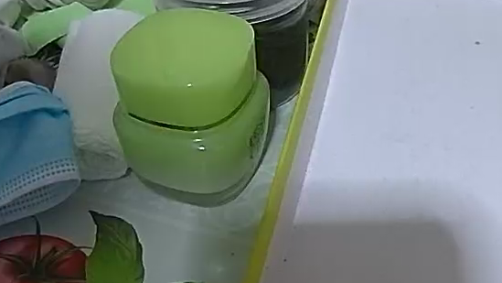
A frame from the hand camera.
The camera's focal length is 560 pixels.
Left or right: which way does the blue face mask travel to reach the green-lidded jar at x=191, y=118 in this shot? right
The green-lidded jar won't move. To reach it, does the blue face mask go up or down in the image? up
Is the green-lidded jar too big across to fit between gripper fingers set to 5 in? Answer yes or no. no
